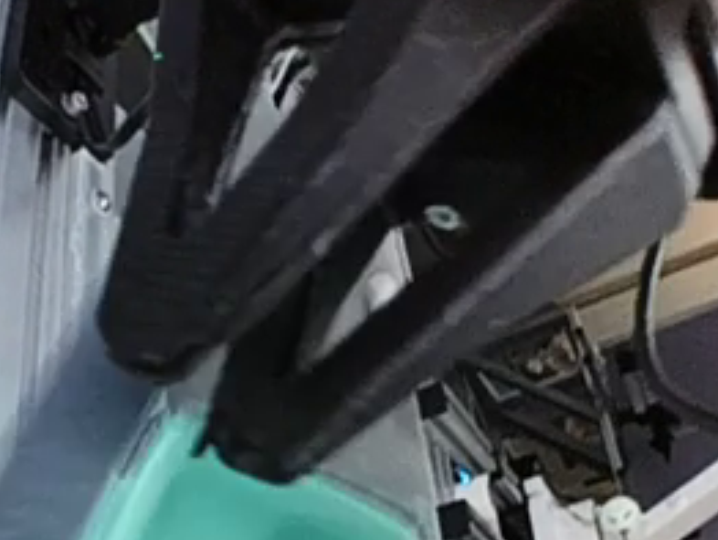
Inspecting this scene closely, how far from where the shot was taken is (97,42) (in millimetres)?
444

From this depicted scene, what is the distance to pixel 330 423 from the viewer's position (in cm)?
11.3

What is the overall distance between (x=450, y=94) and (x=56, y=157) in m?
0.316

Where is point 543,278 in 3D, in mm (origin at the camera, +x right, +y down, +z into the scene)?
(25, 1, 124)

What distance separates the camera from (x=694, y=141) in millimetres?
140

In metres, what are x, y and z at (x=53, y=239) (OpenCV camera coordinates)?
(-0.122, -0.013, 0.360)

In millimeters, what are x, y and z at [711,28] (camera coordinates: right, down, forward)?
(59, -41, 147)

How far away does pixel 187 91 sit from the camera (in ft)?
0.426

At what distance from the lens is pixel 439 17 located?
4.16 inches

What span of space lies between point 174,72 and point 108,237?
0.913 ft

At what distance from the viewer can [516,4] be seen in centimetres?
10.8

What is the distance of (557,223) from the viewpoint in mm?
121

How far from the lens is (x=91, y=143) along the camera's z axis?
1.334 ft

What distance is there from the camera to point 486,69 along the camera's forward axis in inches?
4.26

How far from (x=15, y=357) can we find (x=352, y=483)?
0.297 metres
